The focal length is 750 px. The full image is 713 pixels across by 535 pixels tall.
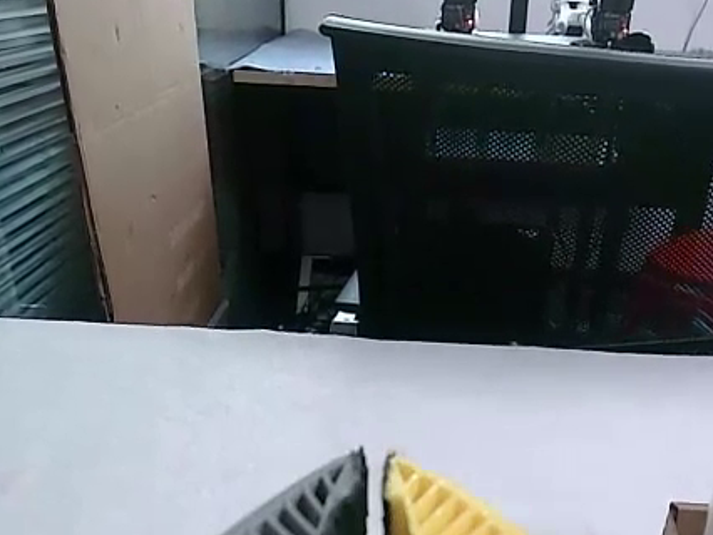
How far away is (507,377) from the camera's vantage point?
0.498 meters

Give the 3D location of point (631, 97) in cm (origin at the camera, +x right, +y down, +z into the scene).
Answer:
(24.6, -15.2, 66.7)

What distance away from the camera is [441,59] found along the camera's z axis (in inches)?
27.77

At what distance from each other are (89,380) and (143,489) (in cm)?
12.9

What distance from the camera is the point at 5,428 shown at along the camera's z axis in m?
0.475

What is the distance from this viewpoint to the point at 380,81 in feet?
2.435

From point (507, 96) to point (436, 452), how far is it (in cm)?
40.8

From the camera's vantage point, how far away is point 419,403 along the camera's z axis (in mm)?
473

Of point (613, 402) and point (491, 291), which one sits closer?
point (613, 402)

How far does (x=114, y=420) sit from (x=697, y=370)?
0.380 metres

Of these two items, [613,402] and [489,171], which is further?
[489,171]

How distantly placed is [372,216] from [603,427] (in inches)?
16.57

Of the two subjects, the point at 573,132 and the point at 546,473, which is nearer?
the point at 546,473

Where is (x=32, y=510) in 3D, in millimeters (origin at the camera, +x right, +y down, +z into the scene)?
(-165, 125, 398)

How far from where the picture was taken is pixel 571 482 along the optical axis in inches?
15.84

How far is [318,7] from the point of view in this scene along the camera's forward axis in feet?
7.285

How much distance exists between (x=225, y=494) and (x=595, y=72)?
1.570 ft

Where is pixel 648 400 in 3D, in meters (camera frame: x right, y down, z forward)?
(0.187, 0.085, 0.466)

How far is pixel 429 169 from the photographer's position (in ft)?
2.551

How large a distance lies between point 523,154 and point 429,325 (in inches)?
8.95

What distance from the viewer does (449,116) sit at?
74.3 centimetres
